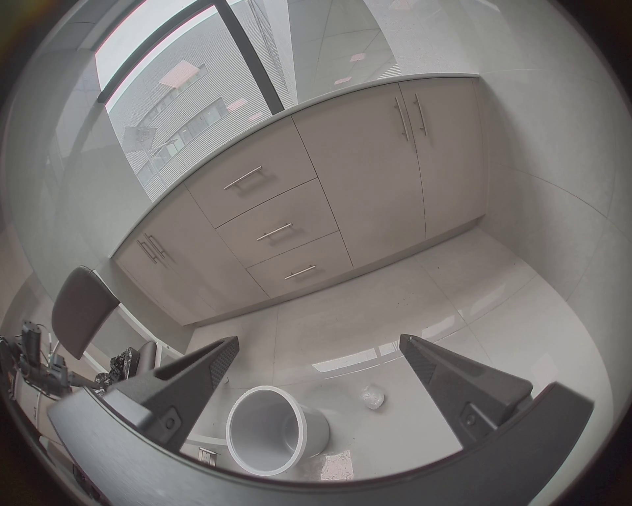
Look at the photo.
quick q: the spot at pixel <309, 288> farther from cam than the spot at pixel <445, 125>?
Yes

quick q: the spot at pixel <437, 253> farther from cam than the spot at pixel <242, 243>?
Yes

What's the spatial distance between the spot at pixel <242, 243> and the spot at pixel <309, 288>, in mm?
They're about 429 mm apart.

